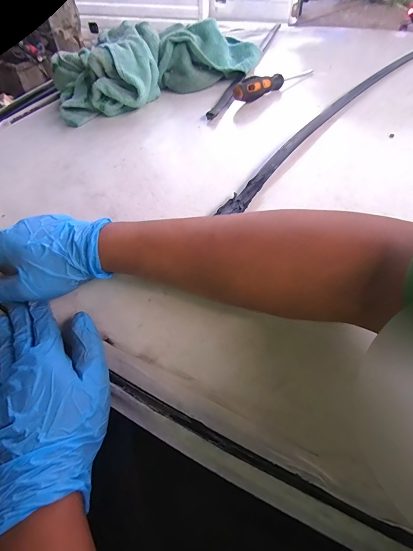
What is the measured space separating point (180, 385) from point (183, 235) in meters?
0.12

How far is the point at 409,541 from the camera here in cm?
18.4

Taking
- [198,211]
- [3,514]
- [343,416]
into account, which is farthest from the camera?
[198,211]

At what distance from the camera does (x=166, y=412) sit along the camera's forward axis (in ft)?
0.78

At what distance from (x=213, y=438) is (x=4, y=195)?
0.42 m

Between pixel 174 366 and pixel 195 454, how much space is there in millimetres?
68

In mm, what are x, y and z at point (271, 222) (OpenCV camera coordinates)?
(49, -40, 220)

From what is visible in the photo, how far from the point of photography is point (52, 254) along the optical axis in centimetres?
25.5

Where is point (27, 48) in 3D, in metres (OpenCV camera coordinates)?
(-1.301, -1.653, 2.127)

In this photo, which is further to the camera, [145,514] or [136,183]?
[136,183]

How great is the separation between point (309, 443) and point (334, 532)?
0.174 ft

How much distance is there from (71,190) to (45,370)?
0.26 m

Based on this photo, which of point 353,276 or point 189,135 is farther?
point 189,135

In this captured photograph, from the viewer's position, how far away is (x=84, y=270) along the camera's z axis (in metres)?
0.26

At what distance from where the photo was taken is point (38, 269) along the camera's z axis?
254mm

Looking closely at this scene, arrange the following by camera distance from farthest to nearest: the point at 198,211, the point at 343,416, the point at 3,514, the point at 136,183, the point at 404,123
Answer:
1. the point at 404,123
2. the point at 136,183
3. the point at 198,211
4. the point at 343,416
5. the point at 3,514

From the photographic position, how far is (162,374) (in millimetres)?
250

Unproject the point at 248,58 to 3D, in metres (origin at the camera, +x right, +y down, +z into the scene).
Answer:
(0.077, -0.398, 0.536)

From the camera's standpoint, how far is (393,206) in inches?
12.52

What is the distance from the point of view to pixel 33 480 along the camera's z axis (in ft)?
0.61

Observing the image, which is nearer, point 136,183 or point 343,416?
point 343,416

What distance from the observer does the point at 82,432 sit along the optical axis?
211mm

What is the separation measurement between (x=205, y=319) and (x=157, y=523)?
187 mm
